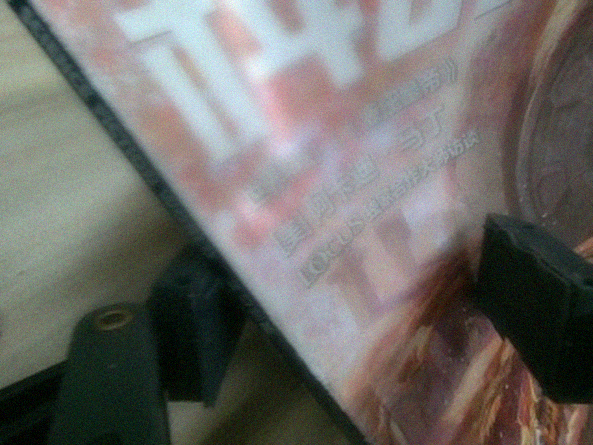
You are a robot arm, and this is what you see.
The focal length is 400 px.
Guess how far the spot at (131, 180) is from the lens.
~13.2 cm
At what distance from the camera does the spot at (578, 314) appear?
~6.1 cm
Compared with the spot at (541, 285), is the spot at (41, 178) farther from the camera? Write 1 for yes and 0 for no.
1
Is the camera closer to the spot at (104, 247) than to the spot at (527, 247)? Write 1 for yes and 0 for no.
0
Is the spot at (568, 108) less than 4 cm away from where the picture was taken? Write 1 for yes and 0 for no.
0
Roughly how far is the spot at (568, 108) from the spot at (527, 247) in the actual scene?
~4.1 cm
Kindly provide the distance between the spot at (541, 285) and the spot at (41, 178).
~13.2 cm
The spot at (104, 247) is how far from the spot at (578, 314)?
~11.7 cm
